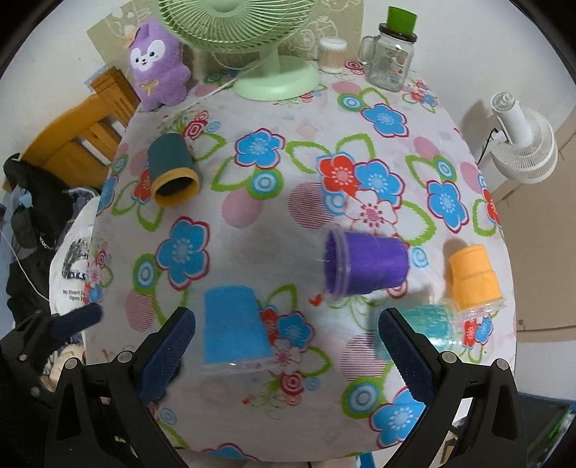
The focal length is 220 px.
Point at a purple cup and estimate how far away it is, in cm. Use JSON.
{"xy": [365, 265], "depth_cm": 17.8}
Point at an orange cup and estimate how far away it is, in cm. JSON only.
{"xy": [473, 277], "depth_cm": 17.7}
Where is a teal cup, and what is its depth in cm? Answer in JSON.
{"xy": [427, 322], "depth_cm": 15.9}
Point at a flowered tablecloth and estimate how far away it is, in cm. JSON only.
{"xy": [288, 216], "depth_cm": 26.4}
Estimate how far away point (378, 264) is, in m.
0.182
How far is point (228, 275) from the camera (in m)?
0.250
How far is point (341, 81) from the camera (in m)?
0.342
